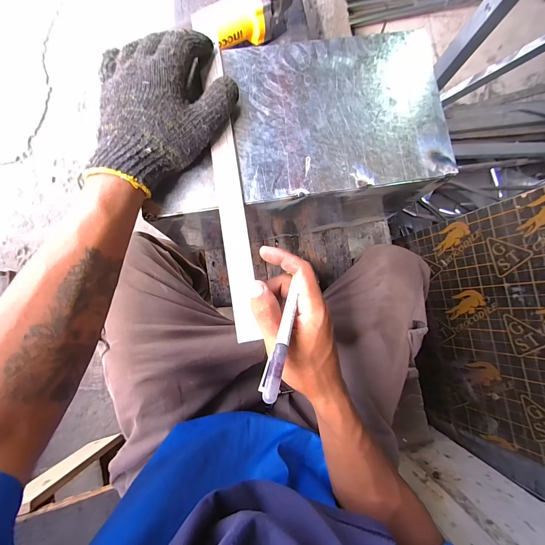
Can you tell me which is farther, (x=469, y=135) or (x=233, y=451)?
(x=469, y=135)

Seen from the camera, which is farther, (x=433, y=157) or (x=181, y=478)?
(x=433, y=157)

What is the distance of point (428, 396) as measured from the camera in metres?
0.80

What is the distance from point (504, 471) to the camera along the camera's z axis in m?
0.66

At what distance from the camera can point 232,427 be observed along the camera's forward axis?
33.1 centimetres

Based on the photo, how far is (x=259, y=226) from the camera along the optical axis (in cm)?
46.9

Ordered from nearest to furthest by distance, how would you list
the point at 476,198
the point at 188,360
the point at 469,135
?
the point at 188,360
the point at 469,135
the point at 476,198

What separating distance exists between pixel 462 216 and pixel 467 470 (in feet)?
1.94

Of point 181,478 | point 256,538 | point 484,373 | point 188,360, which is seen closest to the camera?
point 256,538

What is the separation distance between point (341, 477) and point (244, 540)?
0.481 feet

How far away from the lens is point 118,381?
35.8 centimetres

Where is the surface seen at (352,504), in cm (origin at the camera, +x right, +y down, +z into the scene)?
(8.4, 24.5, 28.4)

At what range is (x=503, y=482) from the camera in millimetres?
567

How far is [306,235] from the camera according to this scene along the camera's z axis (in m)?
0.47

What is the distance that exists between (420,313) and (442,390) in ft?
1.69

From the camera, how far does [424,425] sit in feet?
2.44

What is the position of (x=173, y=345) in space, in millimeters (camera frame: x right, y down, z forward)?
(-133, 98, 360)

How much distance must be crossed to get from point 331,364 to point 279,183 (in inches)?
7.46

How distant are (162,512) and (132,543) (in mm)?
30

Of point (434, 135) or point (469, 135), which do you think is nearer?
point (434, 135)

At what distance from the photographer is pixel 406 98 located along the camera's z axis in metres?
0.30

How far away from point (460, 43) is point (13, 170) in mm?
1403

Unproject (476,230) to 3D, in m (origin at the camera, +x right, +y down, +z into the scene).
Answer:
(0.478, -0.098, 0.631)
